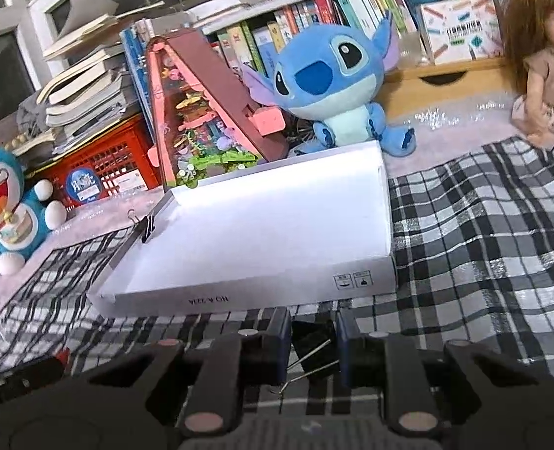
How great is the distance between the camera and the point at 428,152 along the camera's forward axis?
0.42 metres

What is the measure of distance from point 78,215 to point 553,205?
74.9 cm

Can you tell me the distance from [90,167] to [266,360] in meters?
0.68

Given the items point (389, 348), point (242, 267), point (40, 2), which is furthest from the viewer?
point (40, 2)

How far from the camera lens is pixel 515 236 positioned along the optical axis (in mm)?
248

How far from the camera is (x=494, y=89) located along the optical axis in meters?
0.45

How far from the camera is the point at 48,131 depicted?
568 millimetres

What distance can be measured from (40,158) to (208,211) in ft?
1.52

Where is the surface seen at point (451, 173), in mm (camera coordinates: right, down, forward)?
(179, -55, 346)

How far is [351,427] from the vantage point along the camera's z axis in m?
0.05

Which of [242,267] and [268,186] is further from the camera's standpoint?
[268,186]

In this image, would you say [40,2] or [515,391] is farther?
[40,2]

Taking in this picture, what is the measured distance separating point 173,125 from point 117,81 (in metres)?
0.16

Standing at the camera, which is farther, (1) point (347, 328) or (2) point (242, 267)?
(2) point (242, 267)

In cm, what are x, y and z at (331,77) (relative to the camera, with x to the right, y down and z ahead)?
(6.1, -17.4, 40.3)

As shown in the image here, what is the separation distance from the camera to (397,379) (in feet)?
0.22

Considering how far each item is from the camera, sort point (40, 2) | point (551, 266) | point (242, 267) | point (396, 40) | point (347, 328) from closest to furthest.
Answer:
point (347, 328) < point (551, 266) < point (242, 267) < point (396, 40) < point (40, 2)

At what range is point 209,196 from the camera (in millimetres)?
490

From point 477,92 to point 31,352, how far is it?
2.252ft

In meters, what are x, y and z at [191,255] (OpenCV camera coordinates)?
(-0.094, 0.033, 0.394)

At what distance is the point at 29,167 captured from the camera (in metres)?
0.65

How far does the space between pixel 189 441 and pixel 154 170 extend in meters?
0.62

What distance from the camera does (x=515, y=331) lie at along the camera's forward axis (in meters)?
0.18
